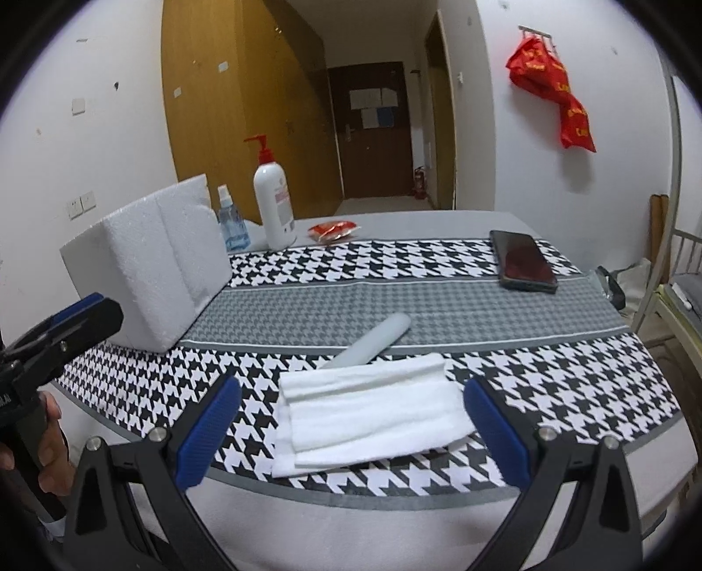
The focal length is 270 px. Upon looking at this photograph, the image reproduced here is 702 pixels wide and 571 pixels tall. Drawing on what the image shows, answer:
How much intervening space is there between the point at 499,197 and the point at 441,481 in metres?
1.366

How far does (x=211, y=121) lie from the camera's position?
44.99 inches

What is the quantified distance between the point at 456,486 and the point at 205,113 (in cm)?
179.6

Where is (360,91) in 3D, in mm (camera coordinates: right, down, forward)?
(121, -2856, 2886)

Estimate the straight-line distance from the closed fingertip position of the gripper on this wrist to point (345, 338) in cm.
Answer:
11.4

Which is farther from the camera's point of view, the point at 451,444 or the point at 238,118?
the point at 238,118

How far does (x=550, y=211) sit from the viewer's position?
1095mm

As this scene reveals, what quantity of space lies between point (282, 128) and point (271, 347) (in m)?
1.948

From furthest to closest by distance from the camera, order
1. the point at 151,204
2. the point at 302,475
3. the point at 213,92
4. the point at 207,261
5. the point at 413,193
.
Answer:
the point at 413,193 > the point at 213,92 > the point at 207,261 > the point at 151,204 > the point at 302,475

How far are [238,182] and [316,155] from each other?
144.3 centimetres

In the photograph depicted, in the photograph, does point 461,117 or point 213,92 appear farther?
point 461,117

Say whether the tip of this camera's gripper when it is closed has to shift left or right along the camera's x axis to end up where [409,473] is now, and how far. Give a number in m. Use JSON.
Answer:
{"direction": "right", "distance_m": 0.033}

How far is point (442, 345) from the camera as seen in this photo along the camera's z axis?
0.719 ft

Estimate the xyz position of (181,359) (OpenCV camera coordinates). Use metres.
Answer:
(-0.179, 0.064, 0.238)

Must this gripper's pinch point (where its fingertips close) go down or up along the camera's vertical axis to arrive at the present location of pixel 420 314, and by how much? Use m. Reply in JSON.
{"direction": "up", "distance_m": 0.022}

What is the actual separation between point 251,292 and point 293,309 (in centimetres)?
8.4

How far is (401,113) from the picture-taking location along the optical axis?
118.43 inches

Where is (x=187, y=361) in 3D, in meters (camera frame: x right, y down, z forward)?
(-0.169, 0.064, 0.235)

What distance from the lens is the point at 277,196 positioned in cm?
39.8

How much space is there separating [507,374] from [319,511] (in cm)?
16.6

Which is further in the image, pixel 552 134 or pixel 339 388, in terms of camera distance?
pixel 552 134

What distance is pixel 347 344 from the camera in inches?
9.31

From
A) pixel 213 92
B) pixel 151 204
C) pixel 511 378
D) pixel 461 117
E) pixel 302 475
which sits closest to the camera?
pixel 302 475

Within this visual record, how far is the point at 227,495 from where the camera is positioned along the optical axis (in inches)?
4.88

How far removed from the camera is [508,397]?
0.163 metres

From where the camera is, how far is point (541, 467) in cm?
4.8

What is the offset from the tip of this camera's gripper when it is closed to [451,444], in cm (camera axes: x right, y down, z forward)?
(6.2, 5.5, 1.5)
